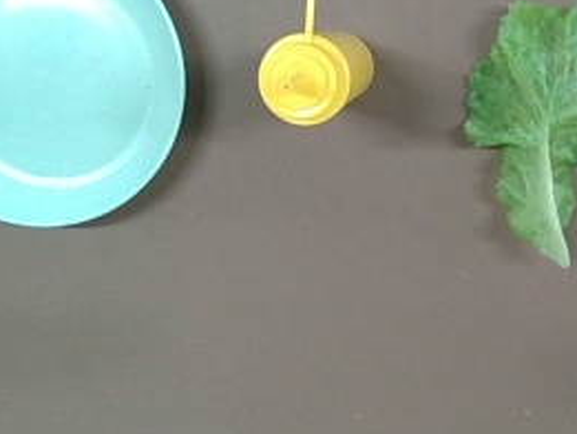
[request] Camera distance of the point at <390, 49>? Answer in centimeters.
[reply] 57.2 cm
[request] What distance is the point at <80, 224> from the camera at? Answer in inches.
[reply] 25.1 in
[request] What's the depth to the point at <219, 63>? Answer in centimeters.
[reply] 59.6 cm
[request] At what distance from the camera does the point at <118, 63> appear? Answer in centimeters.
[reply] 60.1 cm
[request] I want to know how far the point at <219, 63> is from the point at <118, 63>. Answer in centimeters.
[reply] 6.7 cm
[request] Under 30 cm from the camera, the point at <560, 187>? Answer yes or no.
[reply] No
